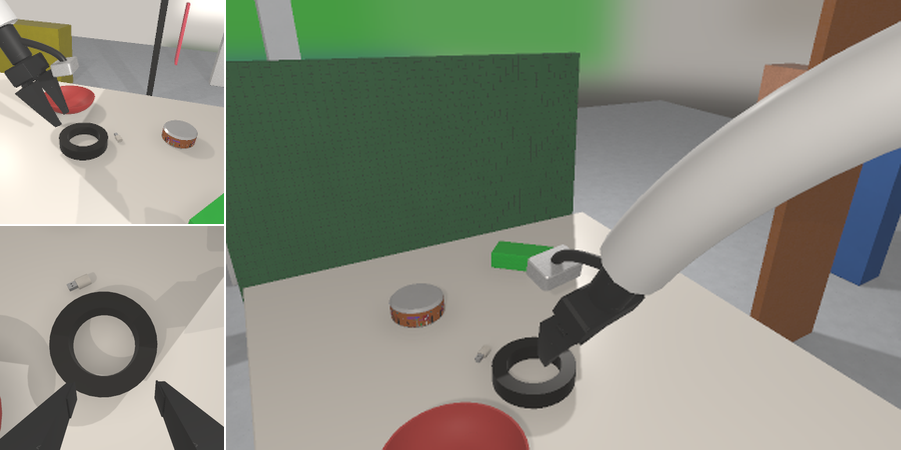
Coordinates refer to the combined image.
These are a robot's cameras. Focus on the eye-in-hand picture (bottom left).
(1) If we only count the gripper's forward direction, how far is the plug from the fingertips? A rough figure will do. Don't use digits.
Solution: eleven centimetres
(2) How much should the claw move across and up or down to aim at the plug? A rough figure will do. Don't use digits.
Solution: left four centimetres, up seven centimetres
